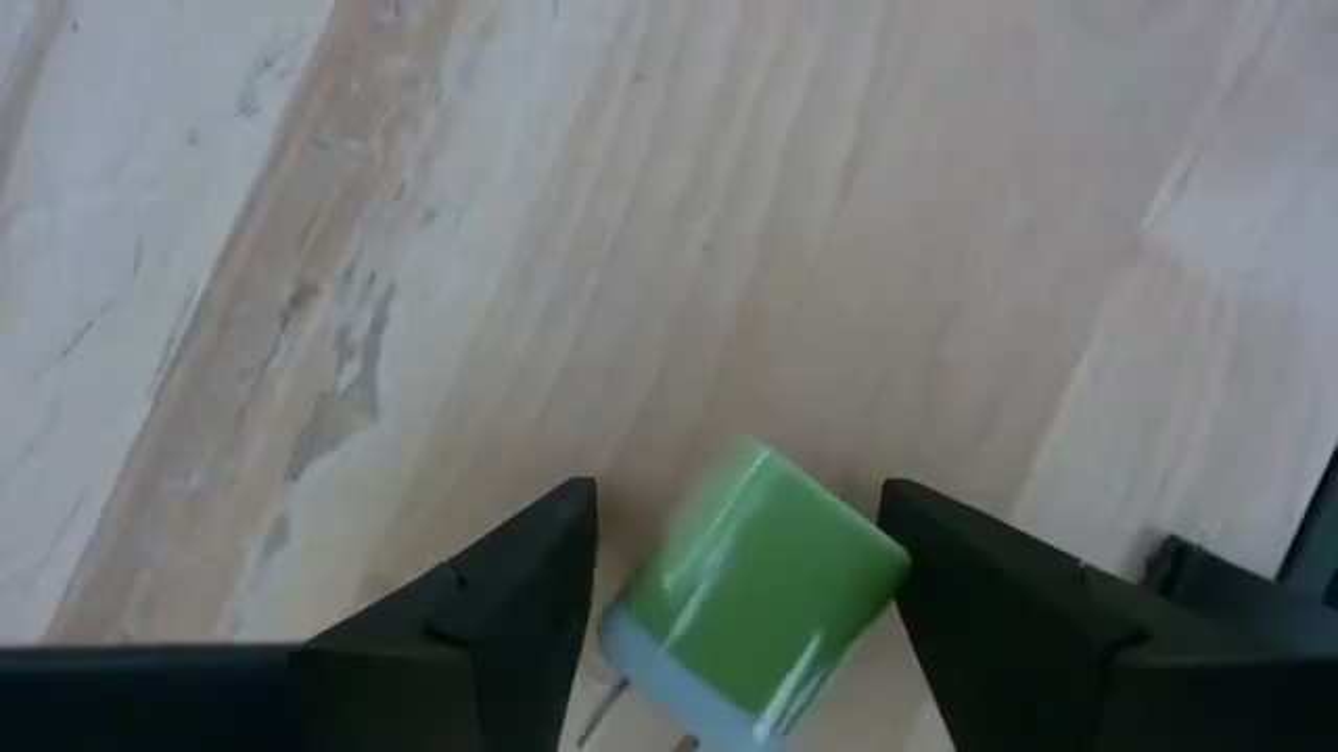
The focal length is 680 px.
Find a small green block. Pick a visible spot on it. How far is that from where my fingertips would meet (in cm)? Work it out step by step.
Where the fingertips would meet: pixel (737, 501), depth ≈ 11.0 cm
Small green block: pixel (757, 585), depth ≈ 8.3 cm
Forward = object depth − fingertip depth = 8.3 − 11.0 = -2.7 cm
Right of the fingertips ≈ 0.0 cm
Down from the fingertips ≈ 0.6 cm
Total distance = √(forward² + right² + down²) = √((-2.7)² + 0.0² + 0.6²) = 2.8 cm
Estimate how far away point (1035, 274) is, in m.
0.104
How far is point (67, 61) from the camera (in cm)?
11.2
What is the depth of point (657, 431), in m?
0.107
